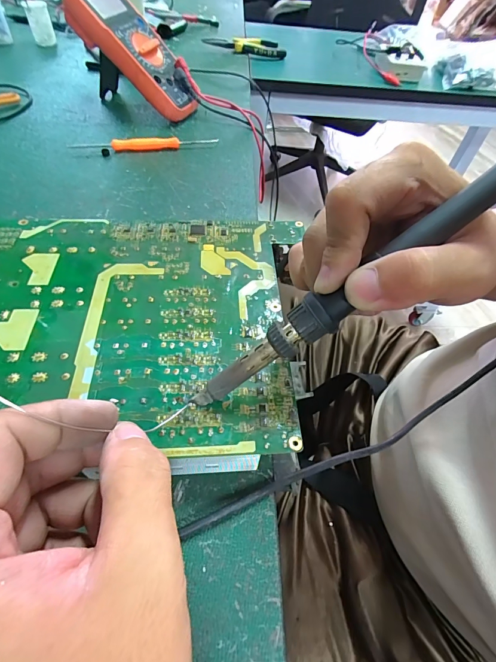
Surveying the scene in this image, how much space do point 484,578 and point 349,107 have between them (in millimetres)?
745

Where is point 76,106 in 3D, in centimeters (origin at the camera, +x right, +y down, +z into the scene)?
(-23.7, -30.9, 48.0)

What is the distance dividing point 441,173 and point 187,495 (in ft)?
0.685

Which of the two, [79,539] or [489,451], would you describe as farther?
[489,451]

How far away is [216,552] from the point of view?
0.181 metres

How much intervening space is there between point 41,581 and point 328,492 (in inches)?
14.72

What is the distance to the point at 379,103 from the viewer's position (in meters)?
0.657

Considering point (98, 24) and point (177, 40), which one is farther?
point (177, 40)

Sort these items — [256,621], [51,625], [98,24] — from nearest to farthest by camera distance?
[51,625] < [256,621] < [98,24]

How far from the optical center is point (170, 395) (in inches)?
7.69

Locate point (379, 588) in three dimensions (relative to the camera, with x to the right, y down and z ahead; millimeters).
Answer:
(124, 243, 320)

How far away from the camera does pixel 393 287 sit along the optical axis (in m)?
0.142

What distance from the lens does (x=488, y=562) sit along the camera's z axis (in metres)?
0.220

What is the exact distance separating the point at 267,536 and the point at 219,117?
50.6 cm

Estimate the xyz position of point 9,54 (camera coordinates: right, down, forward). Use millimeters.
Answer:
(-395, -458, 578)

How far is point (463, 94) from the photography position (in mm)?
653

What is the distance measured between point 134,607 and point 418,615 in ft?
1.182

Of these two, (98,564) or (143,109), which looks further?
(143,109)

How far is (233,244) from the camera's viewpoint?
27.6 cm

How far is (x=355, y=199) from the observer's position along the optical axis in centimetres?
14.1

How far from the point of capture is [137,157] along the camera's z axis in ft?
1.358

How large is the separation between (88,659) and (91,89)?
0.643 metres

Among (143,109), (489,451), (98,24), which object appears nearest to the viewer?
(489,451)
